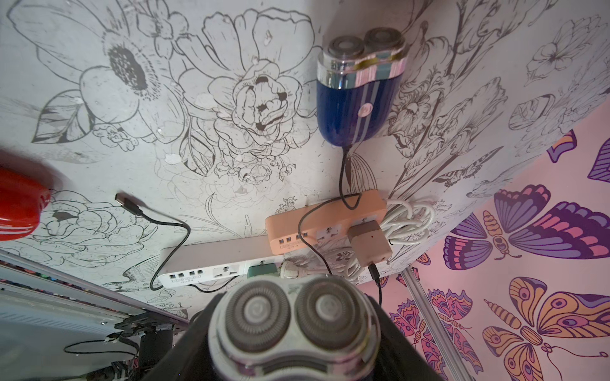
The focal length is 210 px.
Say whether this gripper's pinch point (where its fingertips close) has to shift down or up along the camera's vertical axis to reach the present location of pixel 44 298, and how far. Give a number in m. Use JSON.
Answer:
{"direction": "down", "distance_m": 0.089}

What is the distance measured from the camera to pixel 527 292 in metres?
0.452

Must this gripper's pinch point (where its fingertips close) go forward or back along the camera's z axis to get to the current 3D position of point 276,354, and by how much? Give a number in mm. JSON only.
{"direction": "back", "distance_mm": 36}

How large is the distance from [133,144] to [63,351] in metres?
0.603

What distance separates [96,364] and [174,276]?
659 millimetres

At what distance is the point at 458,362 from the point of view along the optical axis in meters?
0.662

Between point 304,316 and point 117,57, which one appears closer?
point 304,316

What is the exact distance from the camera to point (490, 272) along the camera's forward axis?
1.706 ft

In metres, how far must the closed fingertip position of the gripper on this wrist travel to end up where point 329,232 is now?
0.194

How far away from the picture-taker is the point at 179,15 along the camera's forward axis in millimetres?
110

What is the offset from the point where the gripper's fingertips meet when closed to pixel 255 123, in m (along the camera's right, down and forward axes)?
(-0.032, -0.097, 0.074)

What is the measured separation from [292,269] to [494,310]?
53.9 centimetres

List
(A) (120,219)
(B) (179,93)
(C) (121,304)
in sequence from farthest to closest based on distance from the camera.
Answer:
1. (C) (121,304)
2. (A) (120,219)
3. (B) (179,93)

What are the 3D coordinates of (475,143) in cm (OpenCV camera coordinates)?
(23.3, -5.3, 27.5)

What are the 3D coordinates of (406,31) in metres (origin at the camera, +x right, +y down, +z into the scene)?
(0.076, -0.100, 0.146)

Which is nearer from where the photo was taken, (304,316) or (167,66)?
(304,316)

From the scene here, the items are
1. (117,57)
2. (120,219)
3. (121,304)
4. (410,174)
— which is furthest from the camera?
(121,304)

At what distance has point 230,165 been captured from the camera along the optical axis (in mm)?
195

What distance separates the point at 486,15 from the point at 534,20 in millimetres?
52

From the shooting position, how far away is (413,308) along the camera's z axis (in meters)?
0.776

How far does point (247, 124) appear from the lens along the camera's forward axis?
16.8cm

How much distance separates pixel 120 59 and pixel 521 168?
56.2 centimetres

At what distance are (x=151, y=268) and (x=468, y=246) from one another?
0.710 m

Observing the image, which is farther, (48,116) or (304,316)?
(48,116)

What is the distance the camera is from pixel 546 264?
1.341 ft

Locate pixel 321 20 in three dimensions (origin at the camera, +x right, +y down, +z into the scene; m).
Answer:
(0.016, -0.094, 0.128)

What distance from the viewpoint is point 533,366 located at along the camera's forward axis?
1.535 feet
